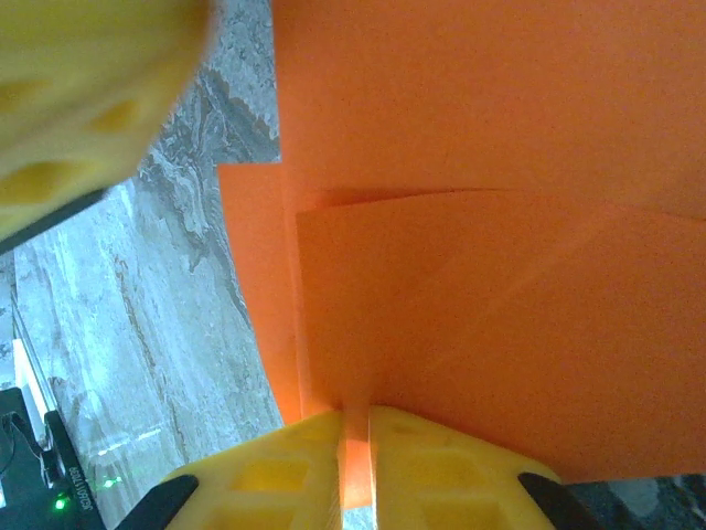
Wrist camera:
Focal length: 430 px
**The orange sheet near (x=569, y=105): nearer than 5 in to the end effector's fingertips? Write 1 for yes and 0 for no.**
1

